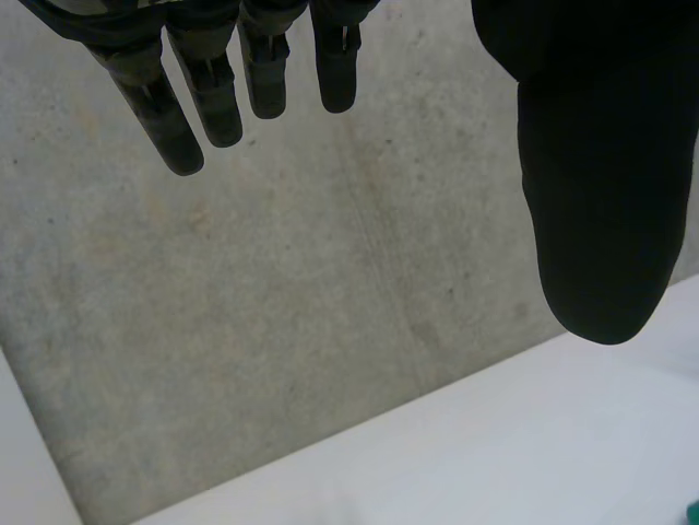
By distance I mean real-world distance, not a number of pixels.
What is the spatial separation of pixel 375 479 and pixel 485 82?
25.65 inches

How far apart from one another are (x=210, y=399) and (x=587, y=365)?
595 millimetres

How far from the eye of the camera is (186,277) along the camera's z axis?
652 mm

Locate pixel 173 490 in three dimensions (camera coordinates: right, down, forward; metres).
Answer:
(-0.278, 0.351, 0.665)

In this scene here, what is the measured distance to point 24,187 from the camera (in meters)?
0.603

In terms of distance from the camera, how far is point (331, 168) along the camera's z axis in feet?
2.248

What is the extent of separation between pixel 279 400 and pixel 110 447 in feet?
0.851

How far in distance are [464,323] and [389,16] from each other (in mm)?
523

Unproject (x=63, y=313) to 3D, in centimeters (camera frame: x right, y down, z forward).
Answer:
(-41.9, 6.9, 62.2)

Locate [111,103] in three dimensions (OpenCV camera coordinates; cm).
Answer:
(-34.6, -23.6, 61.6)

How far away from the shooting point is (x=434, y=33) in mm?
703

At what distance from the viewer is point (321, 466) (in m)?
0.644

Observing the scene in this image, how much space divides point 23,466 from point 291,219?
19.37 inches

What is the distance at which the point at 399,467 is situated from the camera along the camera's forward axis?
59.1cm

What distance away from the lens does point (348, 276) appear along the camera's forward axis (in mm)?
701

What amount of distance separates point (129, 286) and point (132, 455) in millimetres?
261

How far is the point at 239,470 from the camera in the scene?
683 millimetres

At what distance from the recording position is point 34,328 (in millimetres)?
615
